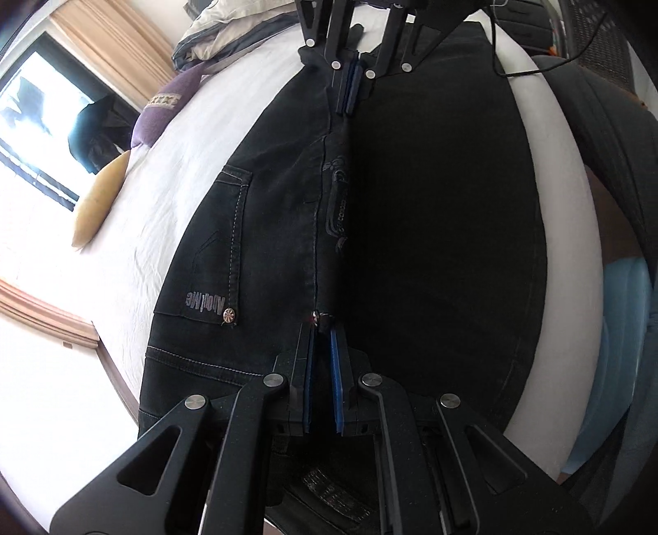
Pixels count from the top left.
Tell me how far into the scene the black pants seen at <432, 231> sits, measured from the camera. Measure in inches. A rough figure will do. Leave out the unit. 7
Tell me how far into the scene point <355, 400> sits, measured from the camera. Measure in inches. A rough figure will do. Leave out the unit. 3
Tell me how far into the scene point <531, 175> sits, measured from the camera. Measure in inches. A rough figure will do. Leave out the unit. 6
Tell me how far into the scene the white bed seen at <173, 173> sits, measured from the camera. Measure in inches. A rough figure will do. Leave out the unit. 17
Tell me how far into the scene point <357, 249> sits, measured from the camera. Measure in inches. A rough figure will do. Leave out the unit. 7
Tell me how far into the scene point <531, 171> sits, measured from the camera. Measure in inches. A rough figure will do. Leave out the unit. 6
